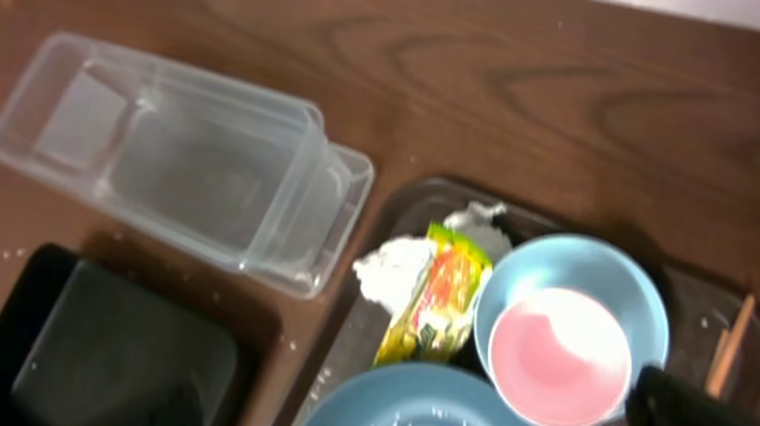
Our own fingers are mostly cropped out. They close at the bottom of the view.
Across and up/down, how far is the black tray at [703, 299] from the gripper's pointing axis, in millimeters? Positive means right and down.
207, 94
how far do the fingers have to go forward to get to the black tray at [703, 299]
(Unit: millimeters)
196
